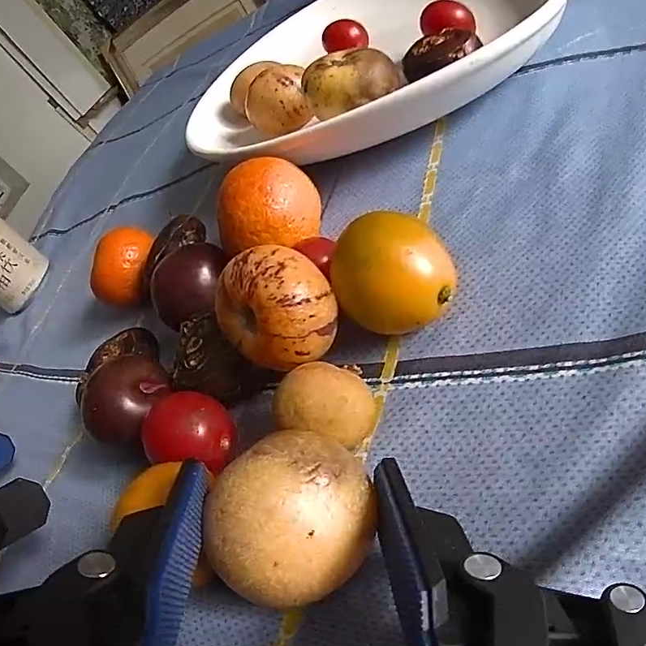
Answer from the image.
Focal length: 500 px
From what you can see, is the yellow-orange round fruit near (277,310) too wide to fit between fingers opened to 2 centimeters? Yes
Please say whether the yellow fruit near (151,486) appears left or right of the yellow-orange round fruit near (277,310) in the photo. Left
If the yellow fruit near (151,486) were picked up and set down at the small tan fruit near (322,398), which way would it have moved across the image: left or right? Right
